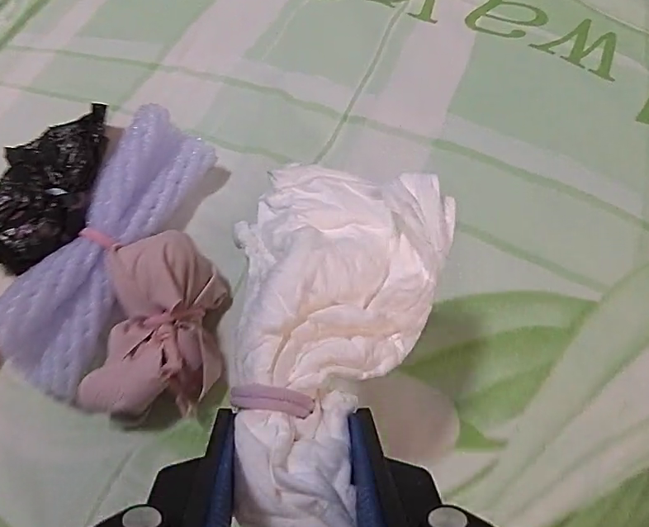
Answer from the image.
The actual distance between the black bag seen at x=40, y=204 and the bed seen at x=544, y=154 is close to 26.2 cm.
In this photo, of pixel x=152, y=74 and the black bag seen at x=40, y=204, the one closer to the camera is the black bag seen at x=40, y=204.
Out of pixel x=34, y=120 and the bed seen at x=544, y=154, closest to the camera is the bed seen at x=544, y=154.
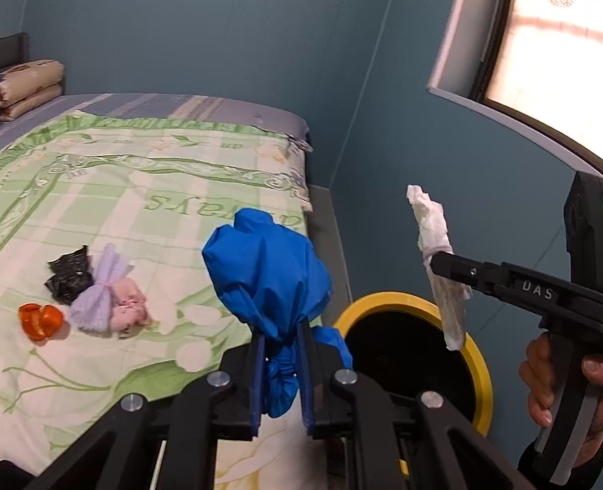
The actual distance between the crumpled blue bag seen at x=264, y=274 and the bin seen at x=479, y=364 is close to 40.8 cm.
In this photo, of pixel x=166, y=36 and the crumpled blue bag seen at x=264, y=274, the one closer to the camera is the crumpled blue bag seen at x=264, y=274.
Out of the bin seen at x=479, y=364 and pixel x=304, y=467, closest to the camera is pixel x=304, y=467.
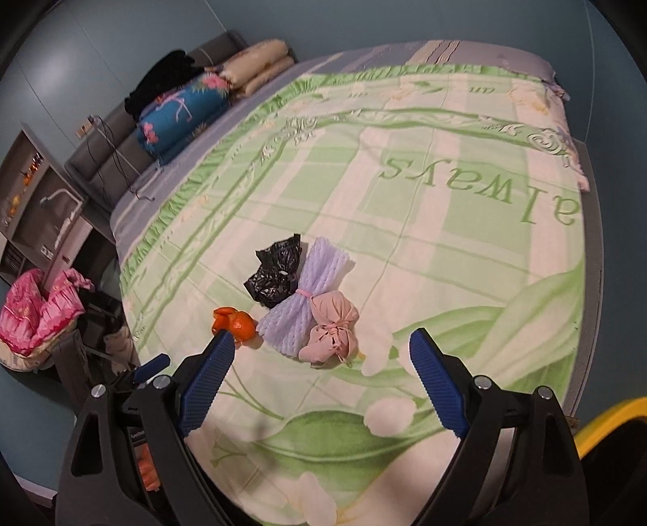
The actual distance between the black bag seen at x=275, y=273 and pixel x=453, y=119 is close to 44.5 cm.
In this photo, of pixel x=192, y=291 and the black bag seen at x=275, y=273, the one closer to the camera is the black bag seen at x=275, y=273.
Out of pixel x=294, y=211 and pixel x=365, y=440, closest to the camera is pixel x=365, y=440.
